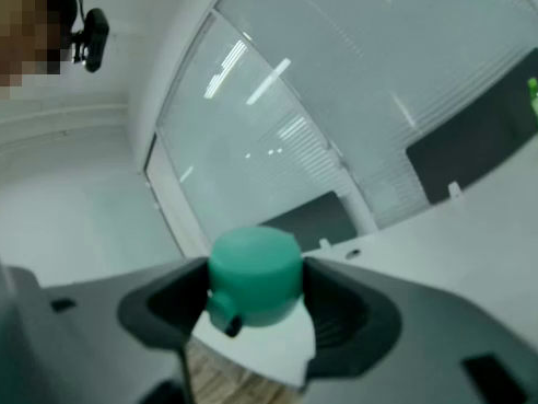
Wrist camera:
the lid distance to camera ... 10.0 cm
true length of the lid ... 5.7 cm
